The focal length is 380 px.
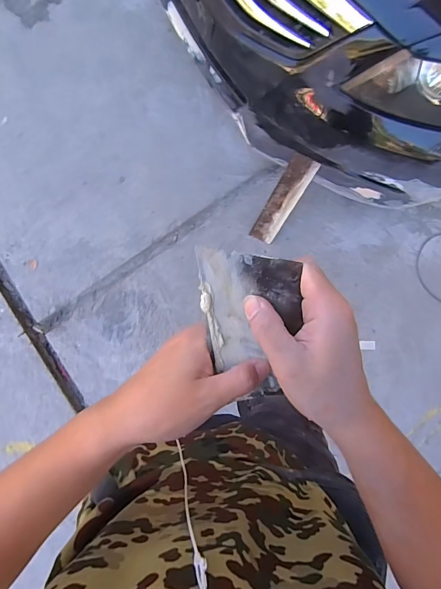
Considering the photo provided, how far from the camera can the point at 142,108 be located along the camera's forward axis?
4.502ft

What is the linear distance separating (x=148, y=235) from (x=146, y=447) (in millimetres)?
959

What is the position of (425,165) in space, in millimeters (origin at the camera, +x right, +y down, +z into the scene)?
(524, -329, 985)

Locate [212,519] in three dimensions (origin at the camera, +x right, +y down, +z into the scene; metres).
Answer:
(-0.007, 0.196, 0.336)

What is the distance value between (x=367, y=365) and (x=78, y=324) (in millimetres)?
1036

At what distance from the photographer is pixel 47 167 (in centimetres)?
132.6

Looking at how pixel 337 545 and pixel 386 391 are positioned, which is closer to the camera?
pixel 337 545

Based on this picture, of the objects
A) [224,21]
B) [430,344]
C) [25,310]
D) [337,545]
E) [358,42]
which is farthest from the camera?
[430,344]

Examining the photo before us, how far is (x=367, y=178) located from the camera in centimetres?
106.4

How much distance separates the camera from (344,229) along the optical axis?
1.433 meters

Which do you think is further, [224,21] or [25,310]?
[25,310]

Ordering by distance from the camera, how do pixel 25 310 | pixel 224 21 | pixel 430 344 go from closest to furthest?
1. pixel 224 21
2. pixel 25 310
3. pixel 430 344

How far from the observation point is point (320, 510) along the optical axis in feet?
1.288

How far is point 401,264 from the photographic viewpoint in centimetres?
146.7

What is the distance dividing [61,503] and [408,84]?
105.9cm

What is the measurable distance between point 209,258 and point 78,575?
0.250 metres

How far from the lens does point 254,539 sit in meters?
0.323

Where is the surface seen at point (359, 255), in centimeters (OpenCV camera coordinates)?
(52.4, -14.6, 144.9)

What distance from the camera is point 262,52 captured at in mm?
939

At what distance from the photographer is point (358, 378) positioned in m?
0.271

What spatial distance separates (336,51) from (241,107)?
0.352 m

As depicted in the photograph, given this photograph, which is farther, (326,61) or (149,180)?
(149,180)

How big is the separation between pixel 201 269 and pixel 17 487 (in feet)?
0.670
